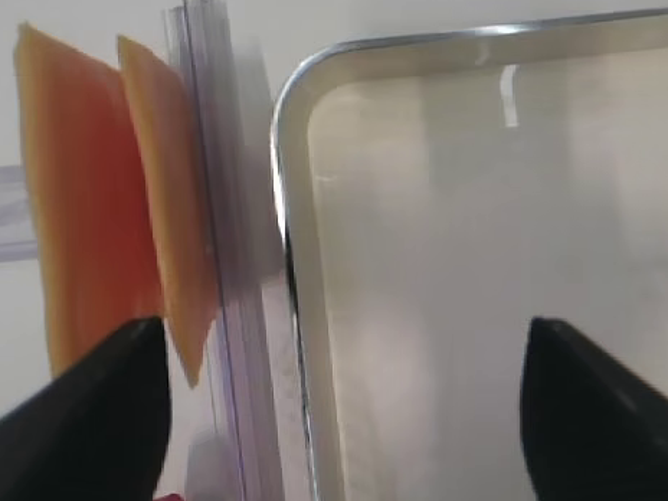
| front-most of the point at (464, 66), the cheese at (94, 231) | cheese at (94, 231) |
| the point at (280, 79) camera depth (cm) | 25.1 |
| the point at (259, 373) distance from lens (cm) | 26.6 |
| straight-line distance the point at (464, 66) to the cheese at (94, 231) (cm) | 13.9 |
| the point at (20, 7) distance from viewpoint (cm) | 25.1 |
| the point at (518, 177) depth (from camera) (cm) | 25.2 |
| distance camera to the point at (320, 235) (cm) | 25.8 |
